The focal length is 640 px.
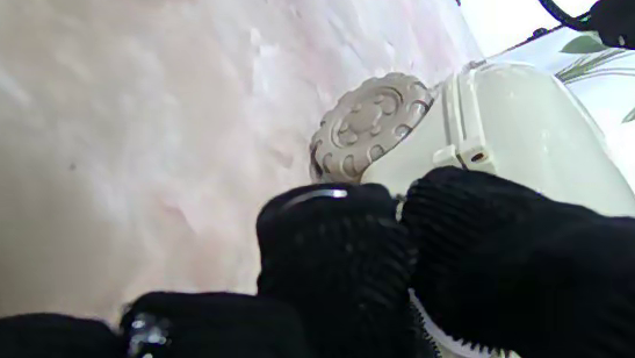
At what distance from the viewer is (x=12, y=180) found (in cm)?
14.7

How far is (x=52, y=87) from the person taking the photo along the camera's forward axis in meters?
0.173

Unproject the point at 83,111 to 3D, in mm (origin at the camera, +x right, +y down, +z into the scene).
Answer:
(-66, -19, 179)

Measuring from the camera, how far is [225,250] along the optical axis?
214mm

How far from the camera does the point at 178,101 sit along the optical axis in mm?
225

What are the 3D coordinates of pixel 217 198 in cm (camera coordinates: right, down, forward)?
(-3.5, 0.7, 22.3)

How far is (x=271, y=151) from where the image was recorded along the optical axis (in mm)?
276

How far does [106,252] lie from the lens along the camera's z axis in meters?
0.164

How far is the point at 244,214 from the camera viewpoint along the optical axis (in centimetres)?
23.6

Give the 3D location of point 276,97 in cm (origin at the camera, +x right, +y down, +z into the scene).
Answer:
(-1.9, -3.8, 30.4)

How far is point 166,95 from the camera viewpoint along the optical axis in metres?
0.221

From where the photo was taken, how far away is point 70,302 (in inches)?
5.78
